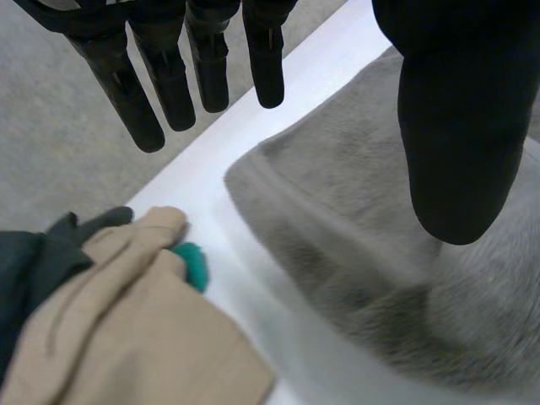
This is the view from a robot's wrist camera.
The camera depth at the point at (183,363) is eight inches.
The camera depth at the point at (45,139) is twenty-three inches.
For the point at (179,277) versus the point at (359,353), the deeper object is the point at (179,277).
From the camera's viewpoint, the closer of the point at (15,275) and the point at (94,251) is the point at (15,275).
The point at (327,72) sits twenty inches from the camera.
